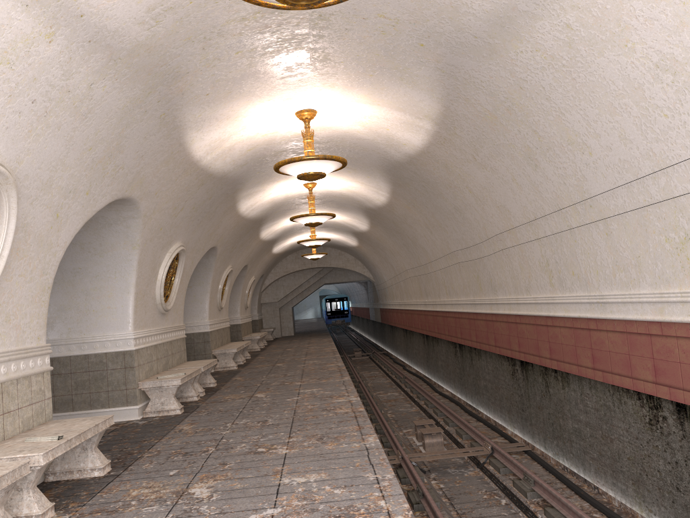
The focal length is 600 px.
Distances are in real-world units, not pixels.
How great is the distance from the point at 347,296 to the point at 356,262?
23101 millimetres

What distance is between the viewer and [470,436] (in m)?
9.58

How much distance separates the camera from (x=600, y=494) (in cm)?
669

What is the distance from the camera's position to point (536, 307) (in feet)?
26.3

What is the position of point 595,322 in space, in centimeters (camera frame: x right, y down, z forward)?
(268, 67, 639)

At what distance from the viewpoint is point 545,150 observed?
20.2 feet

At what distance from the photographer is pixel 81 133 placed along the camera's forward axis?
17.3ft

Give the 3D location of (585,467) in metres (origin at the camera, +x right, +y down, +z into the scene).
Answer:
(2.89, 2.51, 7.19)

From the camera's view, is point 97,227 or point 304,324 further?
point 304,324

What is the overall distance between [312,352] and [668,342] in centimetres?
1327

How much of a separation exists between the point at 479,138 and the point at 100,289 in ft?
18.3

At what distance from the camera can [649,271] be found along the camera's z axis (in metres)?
5.24

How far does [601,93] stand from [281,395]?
6.60 m

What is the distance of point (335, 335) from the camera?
43.5 m

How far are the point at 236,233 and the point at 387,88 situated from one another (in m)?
7.88

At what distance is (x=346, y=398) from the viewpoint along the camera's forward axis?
337 inches

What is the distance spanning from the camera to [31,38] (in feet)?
12.9

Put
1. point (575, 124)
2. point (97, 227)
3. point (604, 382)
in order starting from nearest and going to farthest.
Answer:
1. point (575, 124)
2. point (604, 382)
3. point (97, 227)

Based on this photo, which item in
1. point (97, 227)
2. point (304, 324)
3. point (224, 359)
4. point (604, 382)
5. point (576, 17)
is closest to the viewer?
point (576, 17)

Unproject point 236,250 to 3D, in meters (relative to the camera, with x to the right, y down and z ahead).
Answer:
(-2.88, -0.22, 15.90)

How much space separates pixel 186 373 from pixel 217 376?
165 inches

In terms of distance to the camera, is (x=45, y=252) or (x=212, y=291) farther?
(x=212, y=291)

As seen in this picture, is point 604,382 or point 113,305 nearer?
point 604,382
